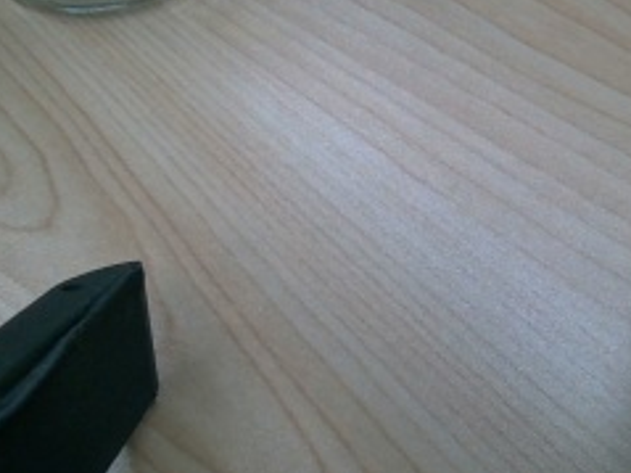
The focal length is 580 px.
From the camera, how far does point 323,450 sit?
9.0 cm

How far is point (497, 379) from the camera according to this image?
9.2 centimetres

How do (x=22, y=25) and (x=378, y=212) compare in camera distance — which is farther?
(x=22, y=25)

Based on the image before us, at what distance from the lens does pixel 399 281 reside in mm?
102

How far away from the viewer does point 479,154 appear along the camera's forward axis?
0.11m

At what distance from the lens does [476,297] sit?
9.9 cm

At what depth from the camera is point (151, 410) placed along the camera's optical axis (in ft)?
0.32

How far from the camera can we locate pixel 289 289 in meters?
0.10

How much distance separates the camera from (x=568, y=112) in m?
0.12

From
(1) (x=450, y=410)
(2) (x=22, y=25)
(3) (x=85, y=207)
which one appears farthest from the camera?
(2) (x=22, y=25)

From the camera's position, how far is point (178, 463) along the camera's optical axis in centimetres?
9.2

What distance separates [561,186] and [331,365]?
0.184 feet

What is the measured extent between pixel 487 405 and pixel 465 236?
0.101 feet

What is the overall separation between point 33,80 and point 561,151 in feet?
0.38

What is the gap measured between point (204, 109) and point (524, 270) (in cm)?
7.3

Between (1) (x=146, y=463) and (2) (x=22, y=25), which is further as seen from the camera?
(2) (x=22, y=25)

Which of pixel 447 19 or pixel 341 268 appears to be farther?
pixel 447 19

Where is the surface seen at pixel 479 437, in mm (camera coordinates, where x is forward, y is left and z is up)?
(89, -26, -32)

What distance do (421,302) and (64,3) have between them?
110 mm

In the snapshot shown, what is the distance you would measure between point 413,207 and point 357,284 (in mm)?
19

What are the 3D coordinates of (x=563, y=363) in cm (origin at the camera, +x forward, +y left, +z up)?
(9.2, -4.2, -2.1)

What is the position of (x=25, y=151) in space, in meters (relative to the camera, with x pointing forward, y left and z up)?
(0.124, 0.059, 0.017)

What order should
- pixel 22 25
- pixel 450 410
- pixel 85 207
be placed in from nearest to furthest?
pixel 450 410, pixel 85 207, pixel 22 25
